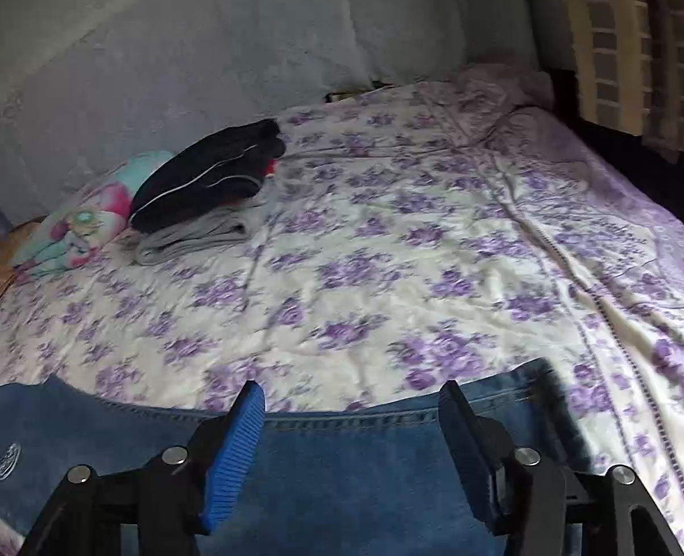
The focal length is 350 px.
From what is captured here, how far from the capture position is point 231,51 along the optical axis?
2.379ft

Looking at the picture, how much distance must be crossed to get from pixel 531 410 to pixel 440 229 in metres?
0.273

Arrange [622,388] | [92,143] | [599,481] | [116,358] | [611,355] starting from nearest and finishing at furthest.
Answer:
[599,481] → [622,388] → [611,355] → [116,358] → [92,143]

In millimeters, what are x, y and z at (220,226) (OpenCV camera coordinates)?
(-183, -78, 503)

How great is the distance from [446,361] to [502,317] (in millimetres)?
65

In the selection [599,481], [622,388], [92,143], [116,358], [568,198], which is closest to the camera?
[599,481]

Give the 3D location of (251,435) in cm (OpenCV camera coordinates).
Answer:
(-2.8, 4.8, 9.8)

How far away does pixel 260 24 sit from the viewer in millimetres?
676

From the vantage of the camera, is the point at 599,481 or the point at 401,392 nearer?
the point at 599,481

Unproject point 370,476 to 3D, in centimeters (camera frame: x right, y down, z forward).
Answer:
(1.5, 10.4, 16.3)

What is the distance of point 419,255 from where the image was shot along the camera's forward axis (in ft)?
1.192

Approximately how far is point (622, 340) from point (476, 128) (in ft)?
1.818

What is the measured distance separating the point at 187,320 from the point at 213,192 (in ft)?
0.668

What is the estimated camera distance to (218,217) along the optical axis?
0.505 meters

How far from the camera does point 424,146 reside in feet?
2.101

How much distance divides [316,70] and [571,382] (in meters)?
0.805

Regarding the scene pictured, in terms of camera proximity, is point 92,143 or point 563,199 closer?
point 563,199

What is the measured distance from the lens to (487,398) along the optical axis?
0.564 ft

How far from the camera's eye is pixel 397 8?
0.628 metres

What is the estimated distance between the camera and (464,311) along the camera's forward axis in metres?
0.276

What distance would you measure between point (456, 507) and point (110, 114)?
1191 mm

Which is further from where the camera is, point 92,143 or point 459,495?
point 92,143

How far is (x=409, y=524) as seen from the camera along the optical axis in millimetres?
137
